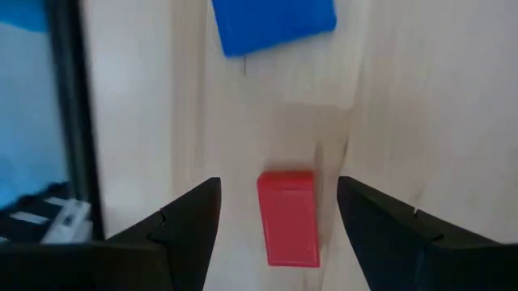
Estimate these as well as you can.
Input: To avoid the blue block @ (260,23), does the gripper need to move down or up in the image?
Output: down
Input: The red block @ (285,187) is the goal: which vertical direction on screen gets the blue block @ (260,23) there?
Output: down
